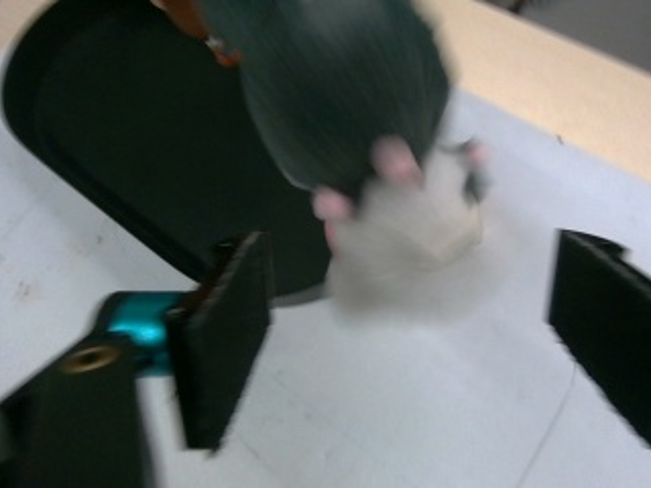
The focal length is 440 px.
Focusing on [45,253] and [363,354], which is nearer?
[363,354]

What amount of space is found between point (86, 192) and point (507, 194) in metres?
0.263

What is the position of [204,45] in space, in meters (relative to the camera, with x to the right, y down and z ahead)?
(-0.087, -0.144, 0.328)

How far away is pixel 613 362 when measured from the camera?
0.261 ft

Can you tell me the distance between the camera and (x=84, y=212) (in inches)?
11.94

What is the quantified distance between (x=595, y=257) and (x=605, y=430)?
0.162 metres

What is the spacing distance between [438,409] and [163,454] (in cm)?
14.6

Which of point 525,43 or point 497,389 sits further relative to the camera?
point 525,43

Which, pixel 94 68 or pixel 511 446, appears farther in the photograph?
pixel 94 68

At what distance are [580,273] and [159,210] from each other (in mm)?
257

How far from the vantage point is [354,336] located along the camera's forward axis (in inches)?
9.39

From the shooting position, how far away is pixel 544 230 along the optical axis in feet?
0.769

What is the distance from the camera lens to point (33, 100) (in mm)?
333

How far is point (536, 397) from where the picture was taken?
21.0 centimetres

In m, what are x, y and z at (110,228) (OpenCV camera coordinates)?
(-0.136, -0.010, 0.295)

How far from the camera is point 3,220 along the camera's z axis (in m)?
0.315

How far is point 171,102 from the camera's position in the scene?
1.040ft

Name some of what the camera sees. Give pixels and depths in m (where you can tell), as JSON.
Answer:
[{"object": "blurred soft toy", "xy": [359, 112]}, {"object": "black oval tray", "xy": [127, 131], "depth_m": 0.317}]
